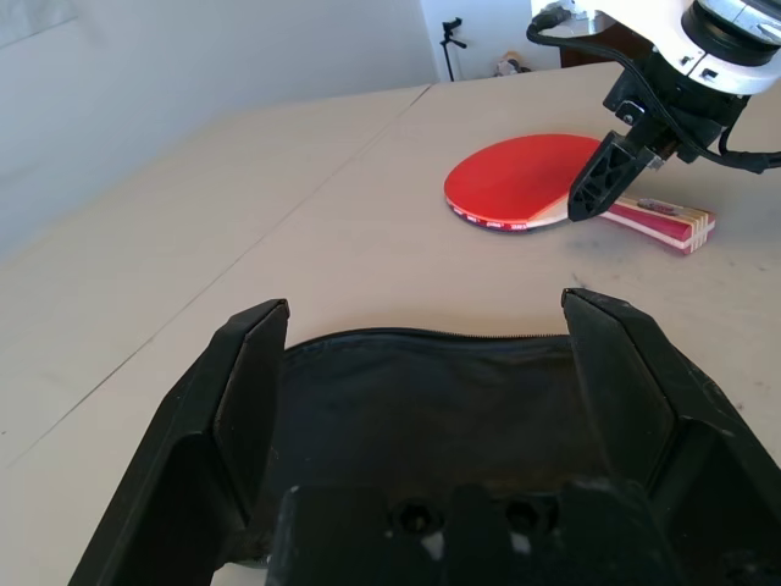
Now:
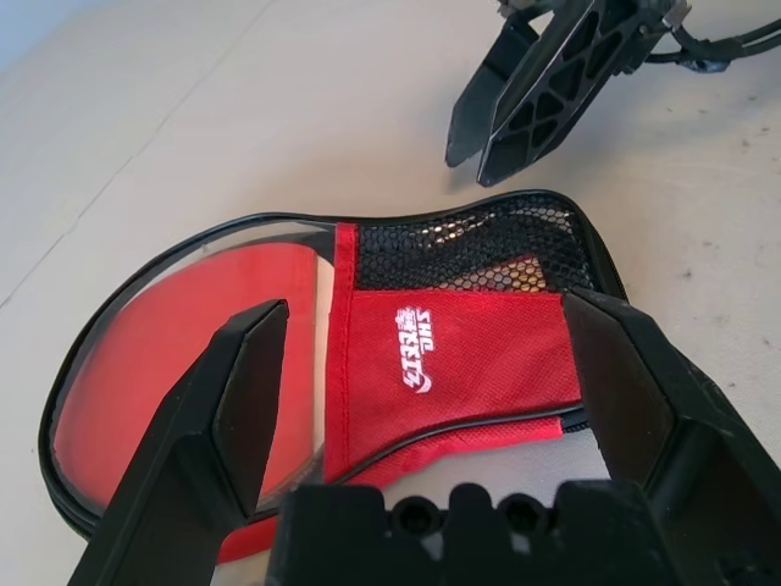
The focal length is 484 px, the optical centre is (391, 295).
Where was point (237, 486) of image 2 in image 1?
on the gripper
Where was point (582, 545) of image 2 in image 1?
on the gripper
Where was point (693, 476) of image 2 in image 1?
on the gripper
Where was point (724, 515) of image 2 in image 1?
on the gripper
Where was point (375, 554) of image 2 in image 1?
on the gripper
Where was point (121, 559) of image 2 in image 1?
on the gripper
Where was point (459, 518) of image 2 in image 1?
on the gripper
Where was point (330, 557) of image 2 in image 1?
on the gripper
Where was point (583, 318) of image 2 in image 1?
on the gripper
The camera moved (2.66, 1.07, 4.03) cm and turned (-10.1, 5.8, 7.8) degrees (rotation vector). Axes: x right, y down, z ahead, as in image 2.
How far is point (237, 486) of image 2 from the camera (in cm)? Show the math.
In image 1: it moves with the camera, so can't triangulate
Estimated depth ~ 8.3 cm
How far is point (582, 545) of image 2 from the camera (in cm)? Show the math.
In image 1: it moves with the camera, so can't triangulate
Estimated depth ~ 5.3 cm
